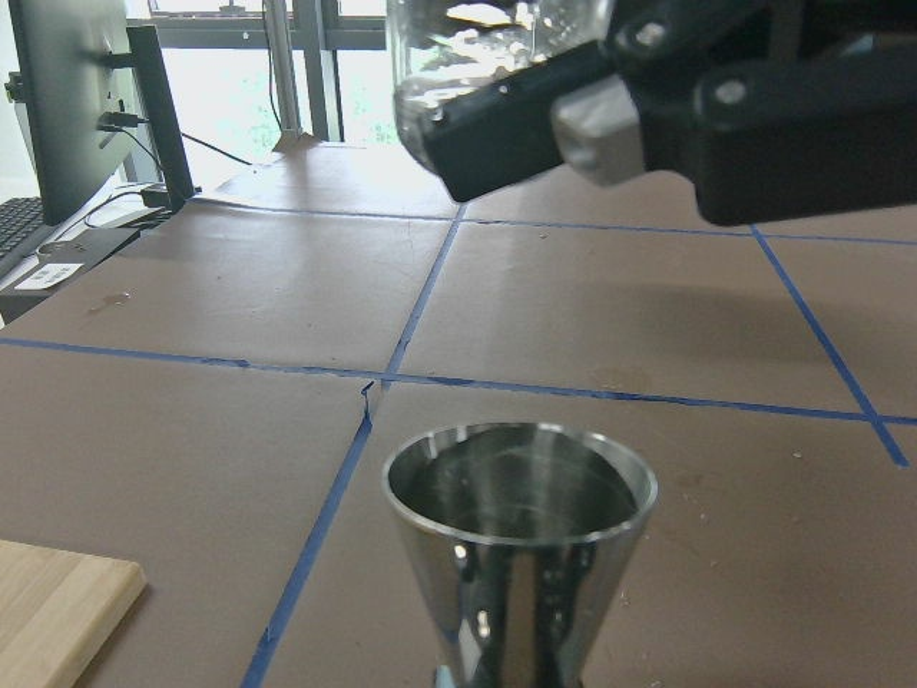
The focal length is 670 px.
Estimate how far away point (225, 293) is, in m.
0.731
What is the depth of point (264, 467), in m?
0.482
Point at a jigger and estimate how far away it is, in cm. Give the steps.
Position in the image: (536, 555)
Endpoints: (409, 555), (629, 555)
Apparent span = 629 - 409 = 220 px
True span ≈ 5.8 cm
Depth = focal length * true span / apparent span = 670 * 5.8 / 220 = 17.7 cm
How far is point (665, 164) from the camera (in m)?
0.123
